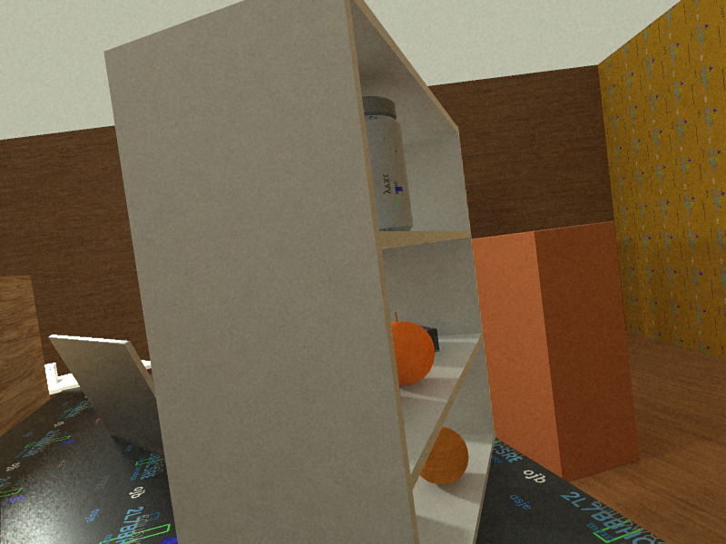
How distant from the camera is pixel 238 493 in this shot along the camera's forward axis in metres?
0.304

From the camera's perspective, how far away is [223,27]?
279 mm

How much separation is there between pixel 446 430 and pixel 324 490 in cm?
29.1

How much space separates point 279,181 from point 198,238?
68 mm

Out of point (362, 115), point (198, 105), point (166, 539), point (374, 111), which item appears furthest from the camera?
point (166, 539)

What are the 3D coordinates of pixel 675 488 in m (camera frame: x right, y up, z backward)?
(1.208, -0.836, -1.816)

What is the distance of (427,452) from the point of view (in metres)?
0.316

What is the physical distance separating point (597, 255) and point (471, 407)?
1.595 meters

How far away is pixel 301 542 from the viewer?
0.954 ft

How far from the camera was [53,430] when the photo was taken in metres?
0.980

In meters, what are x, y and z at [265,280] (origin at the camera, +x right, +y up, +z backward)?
(-0.059, -0.005, -0.284)

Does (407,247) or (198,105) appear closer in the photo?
(198,105)

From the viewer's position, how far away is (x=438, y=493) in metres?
0.519

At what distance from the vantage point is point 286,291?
280 millimetres

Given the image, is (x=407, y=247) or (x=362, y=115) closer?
(x=362, y=115)

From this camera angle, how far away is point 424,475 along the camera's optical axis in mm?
526

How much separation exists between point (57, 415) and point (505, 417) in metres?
1.897

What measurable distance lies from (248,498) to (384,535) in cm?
9.2

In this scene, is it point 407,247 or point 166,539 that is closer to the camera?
point 166,539

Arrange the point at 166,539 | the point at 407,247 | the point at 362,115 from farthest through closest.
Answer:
the point at 407,247 > the point at 166,539 > the point at 362,115

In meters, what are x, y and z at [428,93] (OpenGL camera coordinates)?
(0.065, 0.176, -0.464)

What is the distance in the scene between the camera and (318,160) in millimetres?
265

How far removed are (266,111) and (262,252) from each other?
83 millimetres
